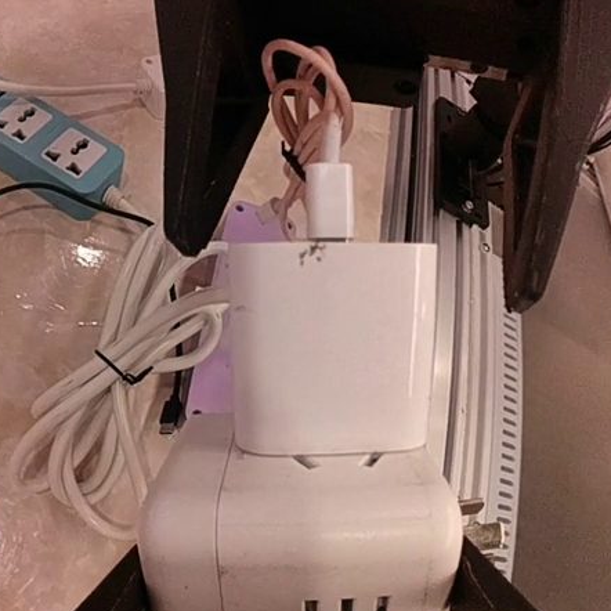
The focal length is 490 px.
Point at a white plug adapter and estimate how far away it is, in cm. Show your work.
Pixel: (332, 349)
Edges: (333, 242), (333, 454)
Apparent span = 454 − 242 = 212 px
Actual span ≈ 4.1 cm
Distance = focal length × actual span ÷ apparent span = 490 × 4.1 ÷ 212 = 9.5 cm
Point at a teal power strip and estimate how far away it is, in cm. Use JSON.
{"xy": [28, 134], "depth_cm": 27.6}
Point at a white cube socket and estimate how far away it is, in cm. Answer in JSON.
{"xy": [297, 542], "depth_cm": 7.4}
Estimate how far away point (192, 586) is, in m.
0.073
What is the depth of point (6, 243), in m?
0.275
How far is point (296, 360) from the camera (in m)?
0.092
